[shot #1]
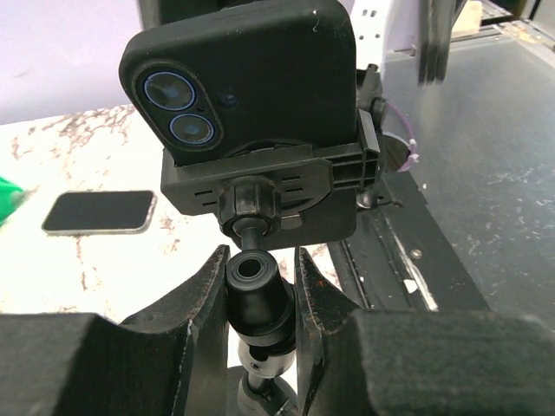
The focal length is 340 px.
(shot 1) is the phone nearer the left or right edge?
Left.
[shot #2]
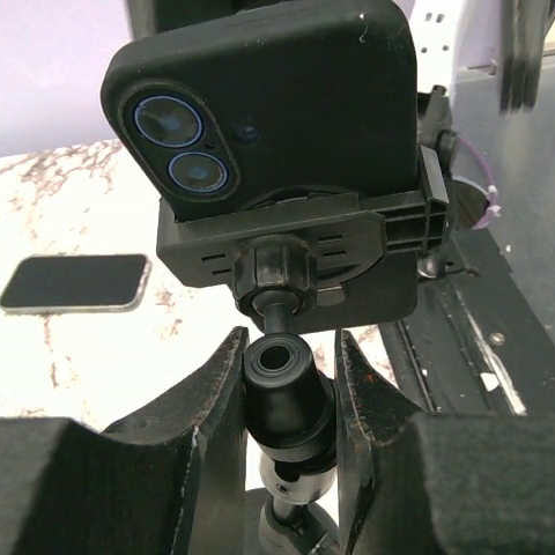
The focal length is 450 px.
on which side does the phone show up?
Left.
